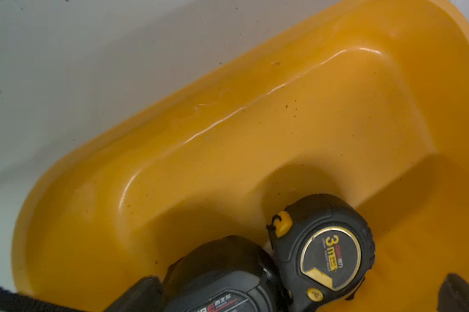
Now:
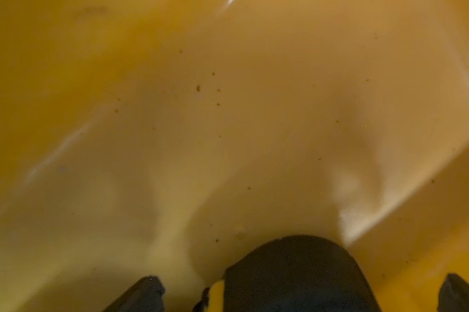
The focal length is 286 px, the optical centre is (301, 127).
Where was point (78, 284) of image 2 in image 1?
[195, 208]
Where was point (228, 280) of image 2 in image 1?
[288, 209]
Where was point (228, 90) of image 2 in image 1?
[301, 110]
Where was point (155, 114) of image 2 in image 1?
[263, 115]
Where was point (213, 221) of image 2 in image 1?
[279, 181]
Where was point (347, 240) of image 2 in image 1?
[351, 208]
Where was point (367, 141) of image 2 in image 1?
[367, 149]
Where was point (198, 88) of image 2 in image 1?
[287, 106]
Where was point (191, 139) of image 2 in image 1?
[278, 132]
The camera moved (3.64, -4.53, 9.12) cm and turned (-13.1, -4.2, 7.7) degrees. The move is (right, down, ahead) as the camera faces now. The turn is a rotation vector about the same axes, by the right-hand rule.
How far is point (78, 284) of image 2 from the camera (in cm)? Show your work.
Same point in image 1: (195, 208)
Lens distortion: small, but non-square pixels can throw off triangulation
Depth ≈ 11.4 cm
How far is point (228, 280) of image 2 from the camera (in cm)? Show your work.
Same point in image 1: (288, 209)
Lens distortion: small, but non-square pixels can throw off triangulation
Depth ≈ 10.2 cm
